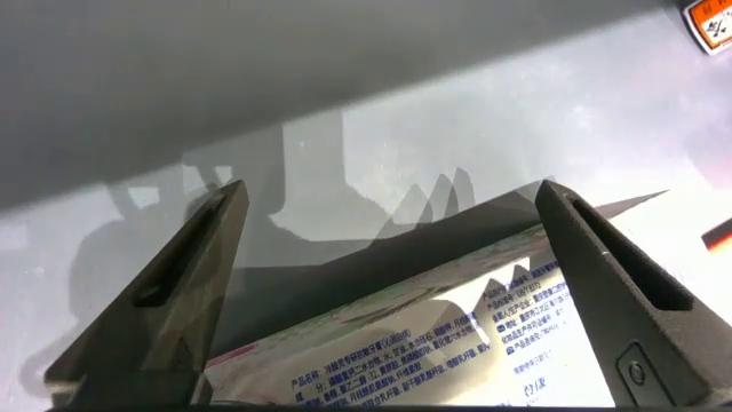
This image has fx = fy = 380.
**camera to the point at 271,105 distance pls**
Around 0.164 m

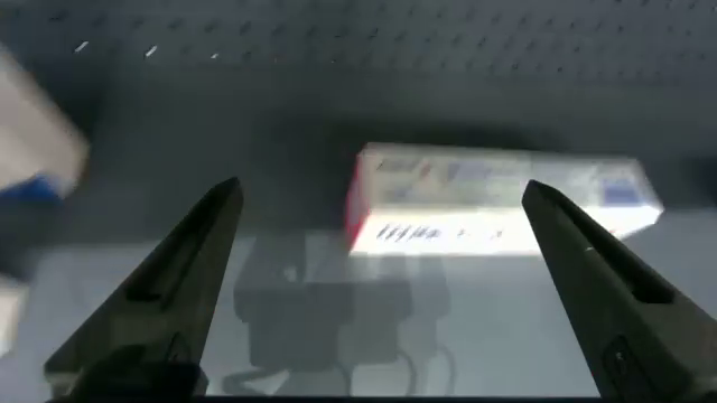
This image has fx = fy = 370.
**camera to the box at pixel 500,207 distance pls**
Around 0.218 m

